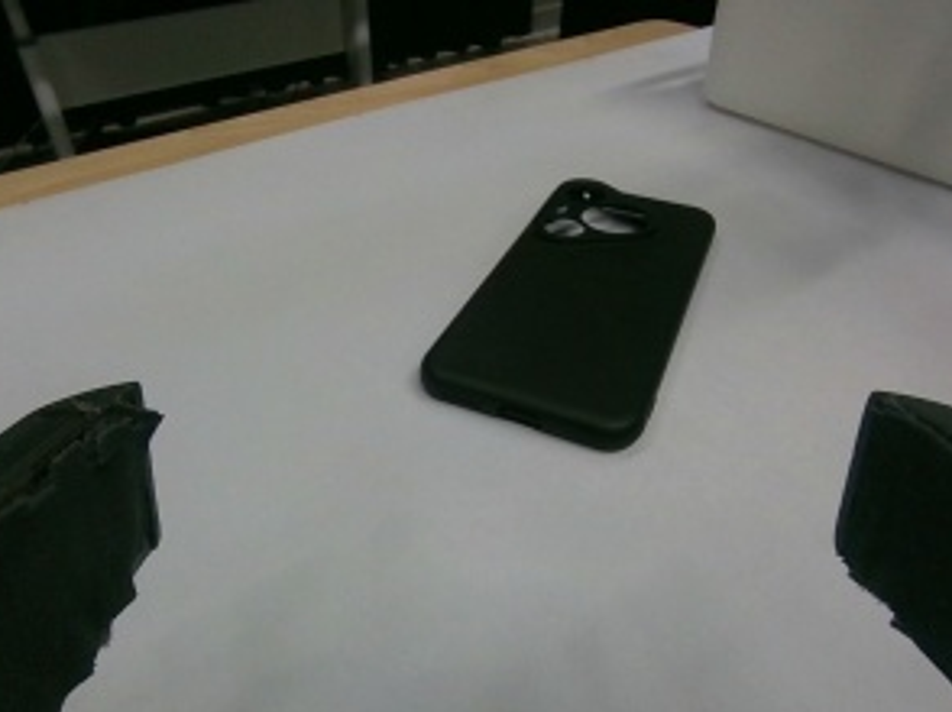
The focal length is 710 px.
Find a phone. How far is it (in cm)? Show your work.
Pixel: (578, 309)
Edges: (490, 276), (676, 342)
Span in pixels = sqrt((676 - 490)^2 + (342 - 276)^2) = 197 px
Physical span ≈ 7.5 cm
Depth = focal length * physical span / span in pixels = 710 * 7.5 / 197 = 27.0 cm
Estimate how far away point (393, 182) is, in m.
0.369
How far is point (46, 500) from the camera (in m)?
0.066
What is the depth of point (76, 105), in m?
1.533
